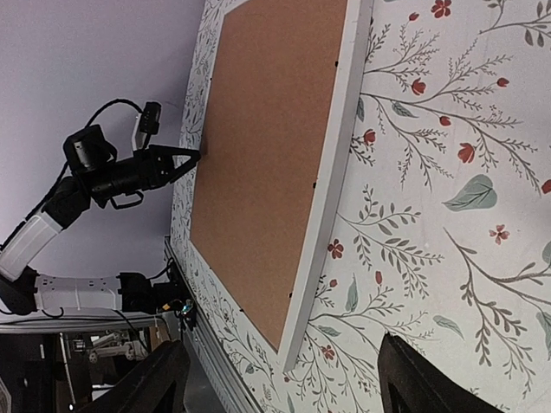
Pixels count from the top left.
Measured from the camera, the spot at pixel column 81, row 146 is 383 millimetres away.
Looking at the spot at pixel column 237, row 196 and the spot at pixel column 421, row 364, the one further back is the spot at pixel column 237, row 196.
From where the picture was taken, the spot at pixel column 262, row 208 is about 324 millimetres away.
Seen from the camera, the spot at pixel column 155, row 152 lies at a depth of 415 millimetres.
